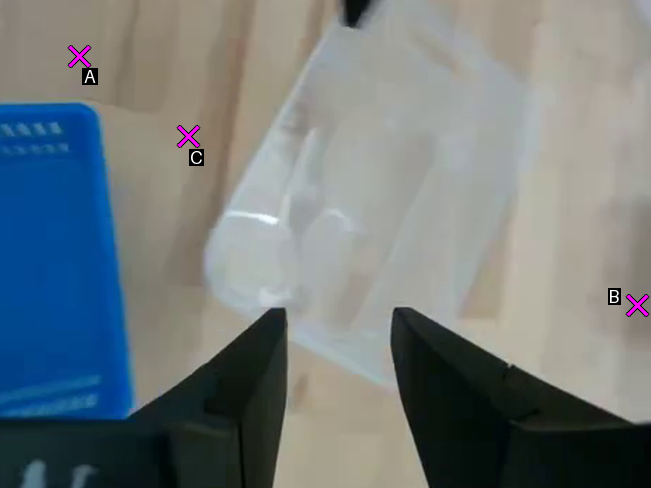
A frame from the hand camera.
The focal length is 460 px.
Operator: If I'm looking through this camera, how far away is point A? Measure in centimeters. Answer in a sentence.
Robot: Point A has a depth from the camera of 25.8cm.
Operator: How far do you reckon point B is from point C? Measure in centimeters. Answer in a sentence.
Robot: The vector from point B to point C has a length of 41.9cm.
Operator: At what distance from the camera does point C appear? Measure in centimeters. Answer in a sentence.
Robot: The picture puts point C at a depth of 28.2cm.
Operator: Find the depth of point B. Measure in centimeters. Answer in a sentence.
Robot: Point B is at a depth of 43.2cm.
